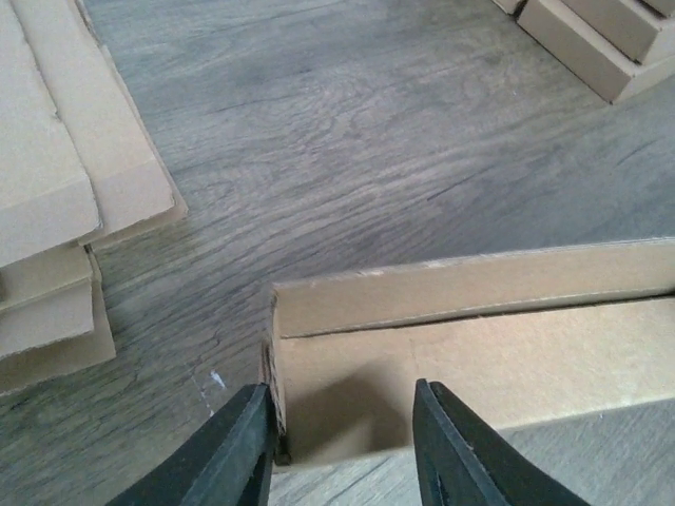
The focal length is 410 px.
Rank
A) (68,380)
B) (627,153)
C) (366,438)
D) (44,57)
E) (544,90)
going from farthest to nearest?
(544,90) → (627,153) → (44,57) → (68,380) → (366,438)

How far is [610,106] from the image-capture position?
39.9 centimetres

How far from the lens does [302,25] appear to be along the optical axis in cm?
38.1

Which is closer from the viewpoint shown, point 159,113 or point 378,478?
point 378,478

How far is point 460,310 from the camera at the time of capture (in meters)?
0.120

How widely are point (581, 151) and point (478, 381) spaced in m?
0.330

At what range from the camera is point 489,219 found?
1.007ft

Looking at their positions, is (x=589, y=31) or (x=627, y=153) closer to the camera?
(x=627, y=153)

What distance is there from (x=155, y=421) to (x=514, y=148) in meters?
0.330

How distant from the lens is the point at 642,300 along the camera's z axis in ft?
0.446

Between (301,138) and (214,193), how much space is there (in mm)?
81

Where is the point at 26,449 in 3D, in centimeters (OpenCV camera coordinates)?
(-14.9, 9.1, 19.3)

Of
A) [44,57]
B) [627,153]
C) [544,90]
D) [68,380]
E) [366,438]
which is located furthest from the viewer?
[544,90]

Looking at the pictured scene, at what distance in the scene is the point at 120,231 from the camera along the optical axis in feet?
0.749

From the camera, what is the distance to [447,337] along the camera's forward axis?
0.388ft

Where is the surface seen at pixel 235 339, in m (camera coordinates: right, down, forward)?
(-0.060, 0.047, 0.235)

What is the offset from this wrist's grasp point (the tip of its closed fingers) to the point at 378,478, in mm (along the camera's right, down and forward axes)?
(18, 80, 118)

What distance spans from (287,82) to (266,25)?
0.076 meters

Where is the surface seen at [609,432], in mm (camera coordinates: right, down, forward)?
(160, 106, 245)

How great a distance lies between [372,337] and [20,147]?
275mm

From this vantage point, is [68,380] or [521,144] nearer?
[68,380]

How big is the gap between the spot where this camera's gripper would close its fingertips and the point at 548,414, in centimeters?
5.9

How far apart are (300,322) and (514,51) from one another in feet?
1.408

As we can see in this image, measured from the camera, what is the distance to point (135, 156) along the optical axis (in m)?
0.270

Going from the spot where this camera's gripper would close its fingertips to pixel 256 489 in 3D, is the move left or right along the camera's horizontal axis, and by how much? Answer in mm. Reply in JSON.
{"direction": "left", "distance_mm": 17}

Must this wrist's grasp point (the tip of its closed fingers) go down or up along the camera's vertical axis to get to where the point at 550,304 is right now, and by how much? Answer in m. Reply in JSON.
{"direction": "up", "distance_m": 0.020}

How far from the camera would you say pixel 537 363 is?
4.61 inches
